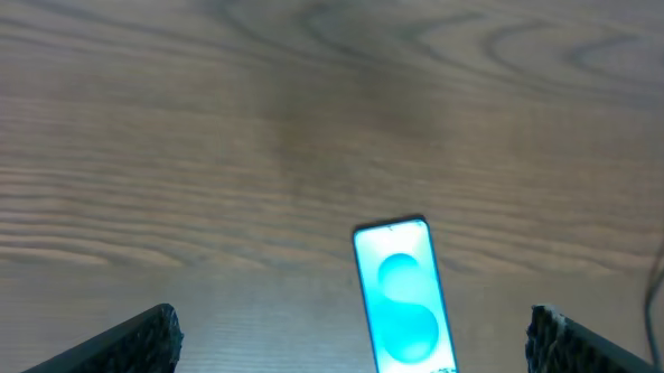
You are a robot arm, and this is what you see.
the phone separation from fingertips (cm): 25.8
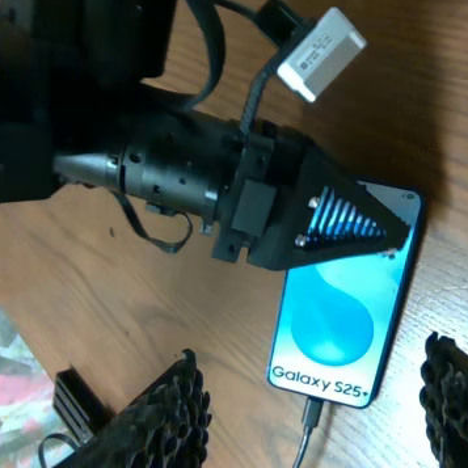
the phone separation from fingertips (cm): 18.8
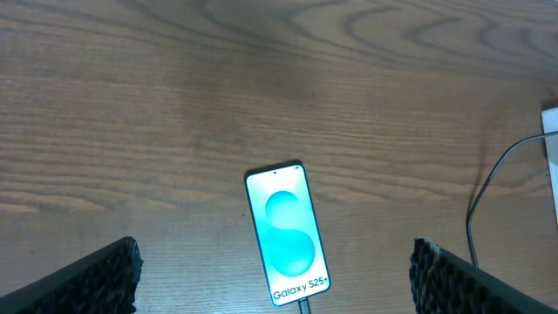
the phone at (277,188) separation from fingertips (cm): 24.4
